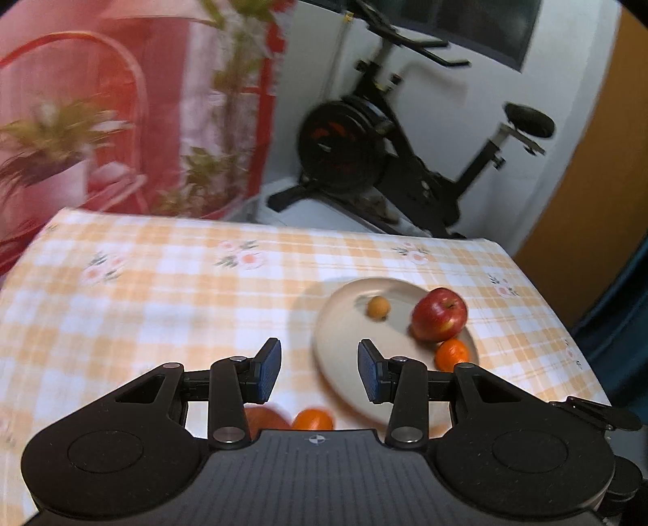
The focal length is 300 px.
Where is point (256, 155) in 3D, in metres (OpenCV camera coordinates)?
(-0.201, -0.389, 0.926)

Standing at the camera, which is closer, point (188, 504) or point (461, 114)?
point (188, 504)

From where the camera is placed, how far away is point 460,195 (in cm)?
107.8

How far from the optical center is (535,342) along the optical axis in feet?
1.255

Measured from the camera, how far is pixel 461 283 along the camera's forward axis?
453 mm

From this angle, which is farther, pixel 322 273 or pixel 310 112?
pixel 310 112

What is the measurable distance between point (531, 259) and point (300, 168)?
1.278m

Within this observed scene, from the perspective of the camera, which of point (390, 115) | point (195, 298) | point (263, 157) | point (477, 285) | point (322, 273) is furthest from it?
point (390, 115)

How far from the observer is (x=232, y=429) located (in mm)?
63

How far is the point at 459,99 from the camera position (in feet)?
3.624

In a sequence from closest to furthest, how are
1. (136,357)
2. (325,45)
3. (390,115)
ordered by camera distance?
(136,357) < (390,115) < (325,45)

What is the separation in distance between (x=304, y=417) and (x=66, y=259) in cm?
37.4

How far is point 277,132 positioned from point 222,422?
4.948 feet

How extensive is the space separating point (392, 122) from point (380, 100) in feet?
0.350

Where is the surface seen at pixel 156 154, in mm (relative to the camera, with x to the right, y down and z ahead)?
(-364, -272, 577)

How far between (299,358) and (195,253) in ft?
0.657

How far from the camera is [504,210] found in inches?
47.78

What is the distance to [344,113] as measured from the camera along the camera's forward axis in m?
1.190

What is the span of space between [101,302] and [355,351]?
29.6 cm

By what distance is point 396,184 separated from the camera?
124.7 cm

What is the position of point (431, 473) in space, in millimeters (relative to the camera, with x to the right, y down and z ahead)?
(22, 39, 47)

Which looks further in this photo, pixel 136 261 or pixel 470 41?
pixel 470 41

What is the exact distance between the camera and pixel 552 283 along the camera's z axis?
2.327ft
